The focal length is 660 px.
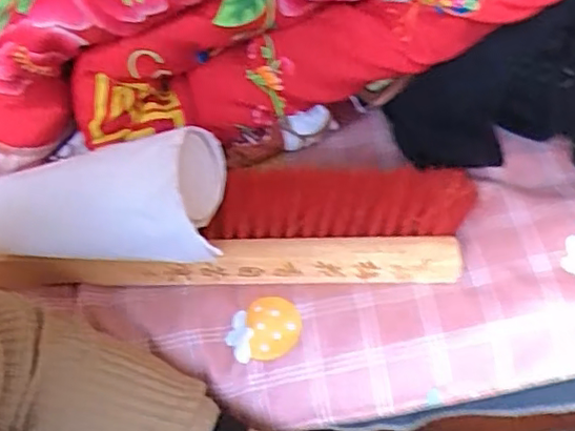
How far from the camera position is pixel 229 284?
0.464 m

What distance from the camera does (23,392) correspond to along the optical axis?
373mm

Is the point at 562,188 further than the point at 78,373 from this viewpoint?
Yes

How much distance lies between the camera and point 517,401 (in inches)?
16.71

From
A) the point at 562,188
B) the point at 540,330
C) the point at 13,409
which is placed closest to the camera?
the point at 13,409

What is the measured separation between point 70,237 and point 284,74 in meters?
0.187

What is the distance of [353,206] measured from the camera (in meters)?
0.471

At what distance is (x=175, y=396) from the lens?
0.404 m

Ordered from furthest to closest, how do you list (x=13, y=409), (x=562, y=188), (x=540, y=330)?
(x=562, y=188), (x=540, y=330), (x=13, y=409)

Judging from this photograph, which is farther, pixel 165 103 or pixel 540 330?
pixel 165 103

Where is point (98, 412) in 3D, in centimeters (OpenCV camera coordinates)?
(-10.9, 11.4, 38.5)

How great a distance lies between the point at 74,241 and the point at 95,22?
143mm

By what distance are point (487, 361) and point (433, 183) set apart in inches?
4.84

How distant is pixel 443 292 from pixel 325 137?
17.1cm

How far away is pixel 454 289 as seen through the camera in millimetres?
437

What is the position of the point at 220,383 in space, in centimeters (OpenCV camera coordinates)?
(-4.4, 11.1, 43.9)

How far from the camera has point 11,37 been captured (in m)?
0.443

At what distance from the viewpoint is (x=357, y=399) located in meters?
0.424

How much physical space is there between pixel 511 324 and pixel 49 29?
353 mm

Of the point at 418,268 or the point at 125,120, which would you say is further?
the point at 125,120

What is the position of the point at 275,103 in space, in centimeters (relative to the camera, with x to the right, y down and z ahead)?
(-0.8, -8.2, 48.1)

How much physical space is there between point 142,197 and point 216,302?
0.348 feet

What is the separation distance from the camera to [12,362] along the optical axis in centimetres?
37.1
